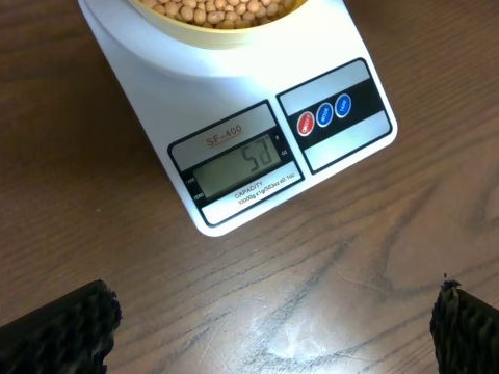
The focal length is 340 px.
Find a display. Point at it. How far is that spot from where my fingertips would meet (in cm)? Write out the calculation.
Where the fingertips would meet: at (277, 306), depth ≈ 9.5 cm
Display: at (232, 169), depth ≈ 20.4 cm
Ahead = object depth - fingertip depth = 20.4 - 9.5 = 10.9 cm
Right of the fingertips ≈ -2.8 cm
Down from the fingertips ≈ -4.4 cm
Total distance = sqrt(ahead^2 + right^2 + down^2) = sqrt(10.9^2 + (-2.8)^2 + (-4.4)^2) = 12.1 cm
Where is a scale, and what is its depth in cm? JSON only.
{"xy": [264, 114], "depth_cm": 20.7}
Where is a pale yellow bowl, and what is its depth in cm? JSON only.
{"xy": [200, 36], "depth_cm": 15.6}
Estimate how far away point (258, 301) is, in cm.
22.1
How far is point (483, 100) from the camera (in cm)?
26.9
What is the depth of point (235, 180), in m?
0.204
